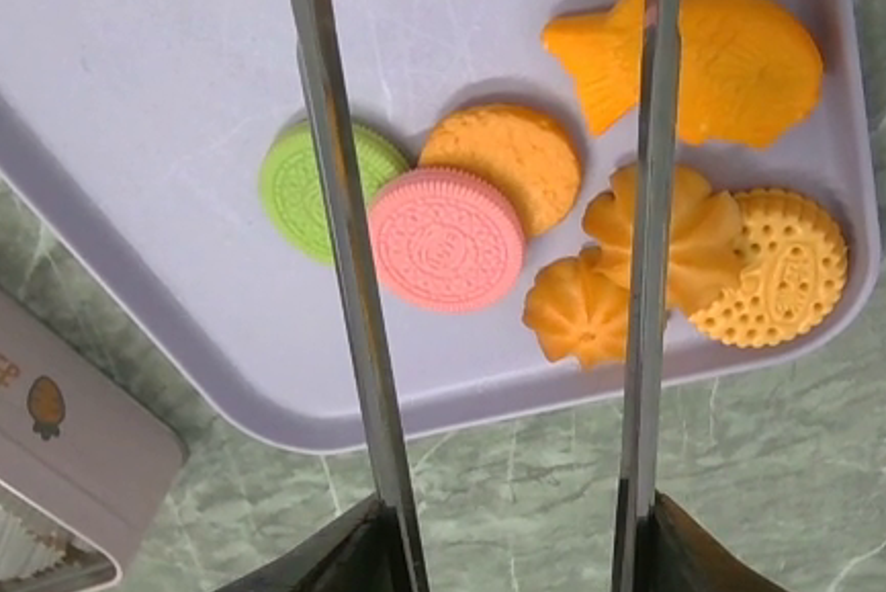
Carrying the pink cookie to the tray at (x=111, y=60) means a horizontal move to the left in the frame.
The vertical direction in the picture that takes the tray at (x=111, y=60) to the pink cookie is down.
